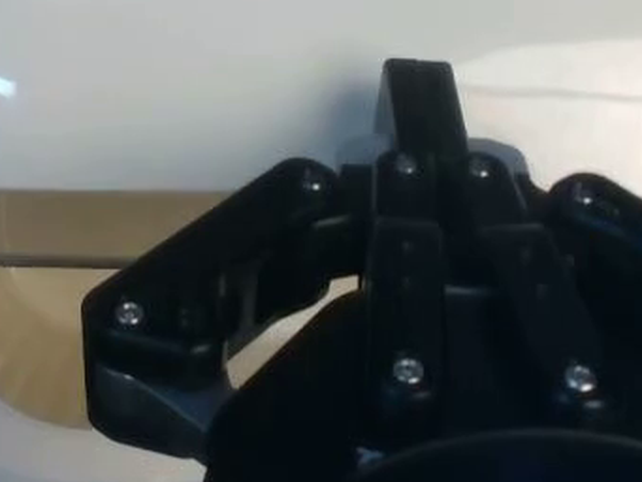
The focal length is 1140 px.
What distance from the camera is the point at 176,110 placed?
26.9 cm

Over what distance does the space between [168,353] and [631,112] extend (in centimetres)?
16.0

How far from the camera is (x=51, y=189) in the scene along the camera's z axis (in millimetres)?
267

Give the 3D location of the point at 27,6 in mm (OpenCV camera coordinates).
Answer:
(-68, -55, 266)

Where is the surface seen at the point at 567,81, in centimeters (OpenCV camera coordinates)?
(5.8, -3.8, 28.0)

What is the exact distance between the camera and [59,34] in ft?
0.874

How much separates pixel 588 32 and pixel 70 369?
0.292 meters

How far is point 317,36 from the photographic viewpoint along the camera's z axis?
27.0cm

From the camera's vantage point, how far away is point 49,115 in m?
0.267

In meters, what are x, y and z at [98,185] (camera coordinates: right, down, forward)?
(-0.052, -0.013, 0.268)

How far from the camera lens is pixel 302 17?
269 millimetres

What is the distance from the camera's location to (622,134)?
0.282 meters

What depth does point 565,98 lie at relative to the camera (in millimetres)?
281

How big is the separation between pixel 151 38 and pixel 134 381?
0.409ft

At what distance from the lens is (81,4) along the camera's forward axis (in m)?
0.266
